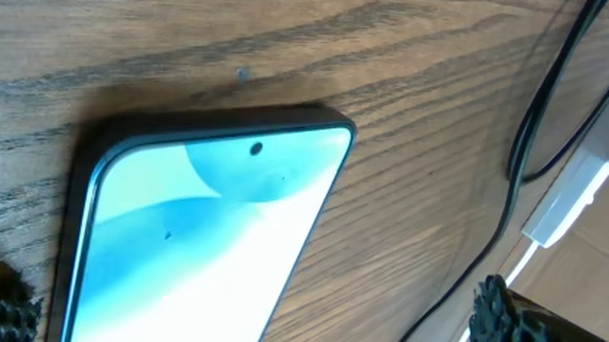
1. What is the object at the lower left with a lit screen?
A smartphone
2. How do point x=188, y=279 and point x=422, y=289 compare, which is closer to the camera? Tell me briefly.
Looks like point x=188, y=279.
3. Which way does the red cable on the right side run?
The long cable running down the right side is black, not red, and it runs from the top right down towards the bottom.
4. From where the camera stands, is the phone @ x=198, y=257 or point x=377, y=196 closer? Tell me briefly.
Should be the phone @ x=198, y=257.
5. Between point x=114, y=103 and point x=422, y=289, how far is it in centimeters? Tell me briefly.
That's roughly 29.1 cm.
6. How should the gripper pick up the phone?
Gently by its side edges, without pressing the screen
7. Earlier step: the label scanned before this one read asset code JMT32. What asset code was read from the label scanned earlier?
JMT32
